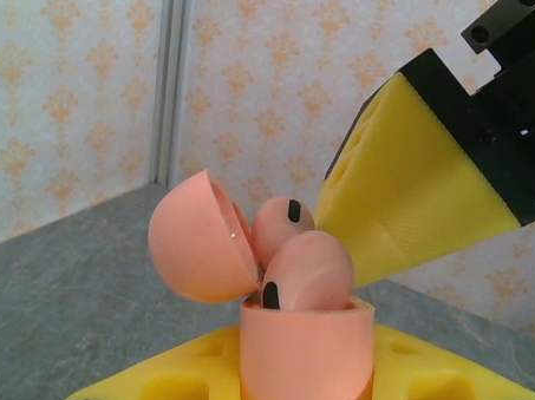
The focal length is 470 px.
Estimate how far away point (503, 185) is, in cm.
13.5
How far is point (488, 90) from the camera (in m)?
0.143
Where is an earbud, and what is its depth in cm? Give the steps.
Position in the image: (311, 270)
Opposite edges: (266, 270), (353, 270)
Size in pixels = 353 − 266 = 87 px
Physical size ≈ 1.4 cm
Distance from the camera = focal length × physical size ÷ size in pixels = 470 × 1.4 ÷ 87 = 7.6 cm
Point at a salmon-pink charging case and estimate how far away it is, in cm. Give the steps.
Position in the image: (199, 233)
Opposite edges: (176, 188), (226, 301)
Size in pixels = √((226 − 176)² + (301 − 188)²) = 124 px
Physical size ≈ 1.9 cm
Distance from the camera = focal length × physical size ÷ size in pixels = 470 × 1.9 ÷ 124 = 7.2 cm
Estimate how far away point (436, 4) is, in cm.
61.9
